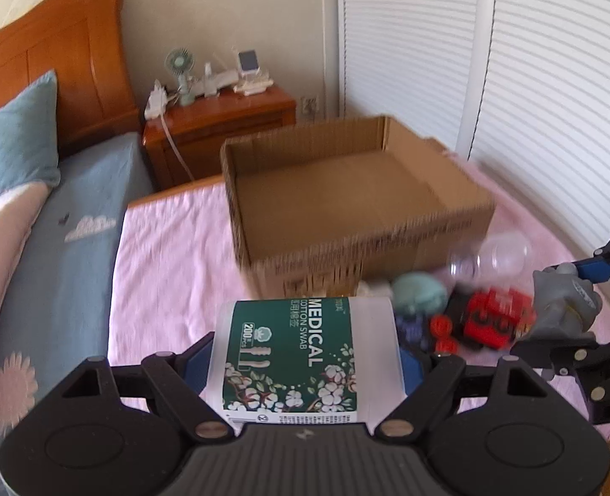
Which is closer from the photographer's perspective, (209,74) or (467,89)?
(467,89)

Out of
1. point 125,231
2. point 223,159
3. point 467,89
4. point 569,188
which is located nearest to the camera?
point 223,159

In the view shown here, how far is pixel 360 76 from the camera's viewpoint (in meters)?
1.09

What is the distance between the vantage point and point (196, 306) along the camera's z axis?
0.29 m

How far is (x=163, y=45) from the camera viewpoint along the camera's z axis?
902 millimetres

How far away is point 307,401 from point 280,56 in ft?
4.36

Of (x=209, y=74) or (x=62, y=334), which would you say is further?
(x=209, y=74)

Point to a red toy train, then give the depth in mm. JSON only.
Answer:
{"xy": [493, 321], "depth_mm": 222}

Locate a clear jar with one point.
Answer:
(493, 258)

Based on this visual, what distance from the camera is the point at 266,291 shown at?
0.808ft

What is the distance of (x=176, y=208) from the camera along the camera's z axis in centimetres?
41.3

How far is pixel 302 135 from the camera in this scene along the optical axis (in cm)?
42.4

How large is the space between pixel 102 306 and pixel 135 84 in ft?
3.08

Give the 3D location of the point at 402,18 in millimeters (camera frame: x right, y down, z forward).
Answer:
(291, -691, 723)

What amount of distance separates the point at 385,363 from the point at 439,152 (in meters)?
0.30

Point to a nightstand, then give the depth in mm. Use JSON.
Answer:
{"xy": [223, 122], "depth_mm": 853}

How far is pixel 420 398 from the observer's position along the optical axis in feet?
0.23

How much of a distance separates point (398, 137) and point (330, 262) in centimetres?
27.3

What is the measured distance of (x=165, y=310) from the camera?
29.3 cm

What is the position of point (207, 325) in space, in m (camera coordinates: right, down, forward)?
(-0.092, 0.073, 0.279)
